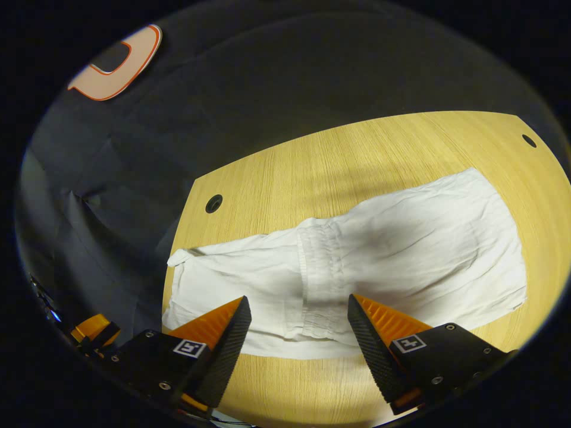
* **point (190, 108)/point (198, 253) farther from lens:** point (198, 253)
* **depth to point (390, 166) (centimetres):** 28.5
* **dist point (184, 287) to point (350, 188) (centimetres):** 39.9
